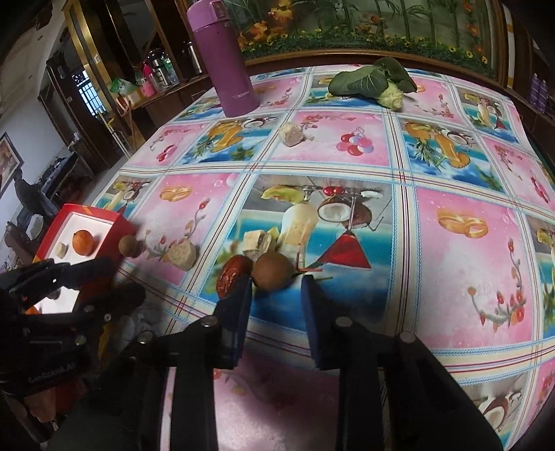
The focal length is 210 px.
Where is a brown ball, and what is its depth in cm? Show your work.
Pixel: (272, 273)
Opposite edges: (254, 263), (290, 280)
Apparent size = sqrt((290 - 254)**2 + (280 - 263)**2) = 40 px
True size ~ 2.3 cm
Depth = focal length * true size / apparent size = 210 * 2.3 / 40 = 12.1 cm
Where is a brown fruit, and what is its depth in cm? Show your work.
Pixel: (238, 265)
Opposite edges: (216, 288), (248, 258)
Apparent size = sqrt((248 - 216)**2 + (288 - 258)**2) = 44 px
True size ~ 2.9 cm
Depth = focal length * true size / apparent size = 210 * 2.9 / 44 = 13.8 cm
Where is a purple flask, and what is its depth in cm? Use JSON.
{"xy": [241, 101], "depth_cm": 30.4}
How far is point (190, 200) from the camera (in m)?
0.210
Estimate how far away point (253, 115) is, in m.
0.310
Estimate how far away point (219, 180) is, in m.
0.215
